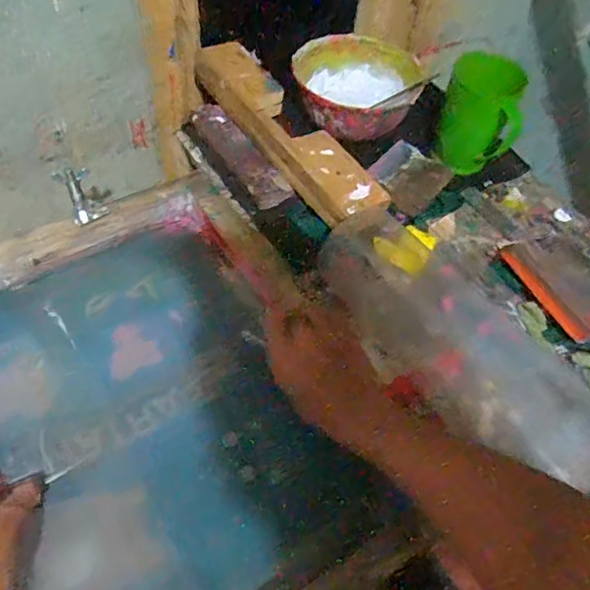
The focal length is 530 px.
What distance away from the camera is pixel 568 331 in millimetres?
560

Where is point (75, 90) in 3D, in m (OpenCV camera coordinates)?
(-0.254, -0.237, 0.617)

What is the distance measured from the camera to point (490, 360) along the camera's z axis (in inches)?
21.36

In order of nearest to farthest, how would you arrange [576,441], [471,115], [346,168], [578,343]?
[576,441] → [578,343] → [346,168] → [471,115]

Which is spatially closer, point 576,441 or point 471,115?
point 576,441

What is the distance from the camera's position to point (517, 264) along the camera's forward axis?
1.997 feet

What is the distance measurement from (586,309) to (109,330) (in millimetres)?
502

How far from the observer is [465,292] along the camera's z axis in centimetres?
58.4

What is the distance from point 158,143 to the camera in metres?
0.73

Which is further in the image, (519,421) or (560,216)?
(560,216)

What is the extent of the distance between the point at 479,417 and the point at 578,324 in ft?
0.50

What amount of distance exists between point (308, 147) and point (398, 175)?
0.13m

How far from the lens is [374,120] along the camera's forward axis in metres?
0.69

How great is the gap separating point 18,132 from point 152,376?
0.33m

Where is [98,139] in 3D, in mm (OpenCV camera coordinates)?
(-251, -198, 679)

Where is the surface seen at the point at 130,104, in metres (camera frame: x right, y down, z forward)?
(-0.207, -0.240, 0.669)

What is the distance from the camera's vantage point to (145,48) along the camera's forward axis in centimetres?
62.4

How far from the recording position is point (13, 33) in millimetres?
538

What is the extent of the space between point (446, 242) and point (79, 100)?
0.47 metres

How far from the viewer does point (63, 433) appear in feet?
1.58

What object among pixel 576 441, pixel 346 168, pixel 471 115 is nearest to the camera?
pixel 576 441

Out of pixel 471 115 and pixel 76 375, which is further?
pixel 471 115

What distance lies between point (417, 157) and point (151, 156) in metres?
0.36
